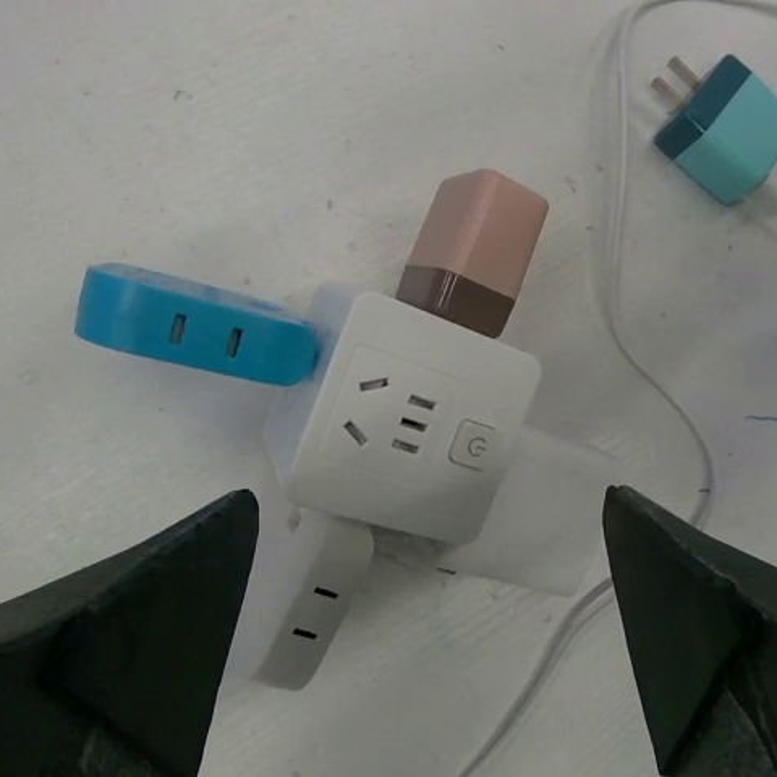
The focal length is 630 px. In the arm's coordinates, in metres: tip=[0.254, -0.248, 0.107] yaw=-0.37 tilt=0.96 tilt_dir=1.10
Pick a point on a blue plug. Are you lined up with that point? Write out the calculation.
Blue plug: at (138, 311)
Going straight down, the gripper lands at: (421, 493)
Gap right in the picture: about -0.068 m
Gap up in the picture: about 0.041 m
Picture right, in the arm's axes = (cos(yaw), sin(yaw)) = (cos(-0.37), sin(-0.37)) = (0.932, -0.362)
Picture up, in the arm's axes = (-sin(yaw), cos(yaw)) = (0.362, 0.932)
Move = gap right * picture right + gap up * picture up = -0.068 * (0.932, -0.362) + 0.041 * (0.362, 0.932) = (-0.049, 0.063) m
Target = tip + move = (0.254, -0.248) + (-0.049, 0.063) = (0.205, -0.185) m
Distance to move = sqrt((-0.049)^2 + 0.063^2) = 0.080 m
Lined up (within 0.02 m)? 0.080 >= 0.02, so no
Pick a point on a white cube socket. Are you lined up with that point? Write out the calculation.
White cube socket: at (397, 437)
Going straight down, the gripper lands at: (421, 493)
Gap right in the picture: about -0.008 m
Gap up in the picture: about 0.014 m
Picture right, in the arm's axes = (cos(yaw), sin(yaw)) = (cos(-0.37), sin(-0.37)) = (0.932, -0.362)
Picture up, in the arm's axes = (-sin(yaw), cos(yaw)) = (0.362, 0.932)
Move = gap right * picture right + gap up * picture up = -0.008 * (0.932, -0.362) + 0.014 * (0.362, 0.932) = (-0.002, 0.016) m
Target = tip + move = (0.254, -0.248) + (-0.002, 0.016) = (0.252, -0.232) m
Distance to move = sqrt((-0.002)^2 + 0.016^2) = 0.016 m
Lined up (within 0.02 m)? 0.016 < 0.02, so yes
